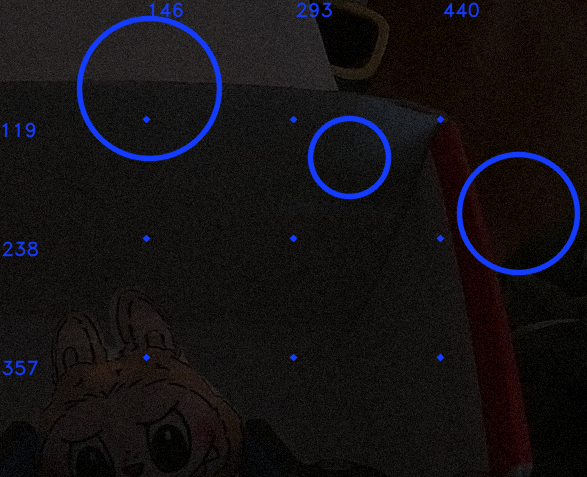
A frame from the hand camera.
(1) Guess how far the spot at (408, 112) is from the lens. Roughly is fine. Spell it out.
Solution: One hundred sixty-four millimetres
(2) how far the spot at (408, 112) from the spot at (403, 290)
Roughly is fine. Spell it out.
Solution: Fifty-three millimetres
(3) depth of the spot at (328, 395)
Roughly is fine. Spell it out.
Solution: Two hundred twenty-seven millimetres
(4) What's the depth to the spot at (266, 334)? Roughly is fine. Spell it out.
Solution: Two hundred thirty-eight millimetres
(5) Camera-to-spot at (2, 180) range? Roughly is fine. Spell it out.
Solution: One hundred seventy-three millimetres
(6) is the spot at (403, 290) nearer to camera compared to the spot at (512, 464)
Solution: No
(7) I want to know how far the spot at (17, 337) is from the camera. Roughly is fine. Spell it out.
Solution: Two hundred twenty-one millimetres
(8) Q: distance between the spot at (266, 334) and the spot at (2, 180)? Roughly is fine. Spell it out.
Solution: One hundred eleven millimetres
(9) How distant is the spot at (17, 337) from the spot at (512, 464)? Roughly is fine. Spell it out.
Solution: One hundred seventy-nine millimetres
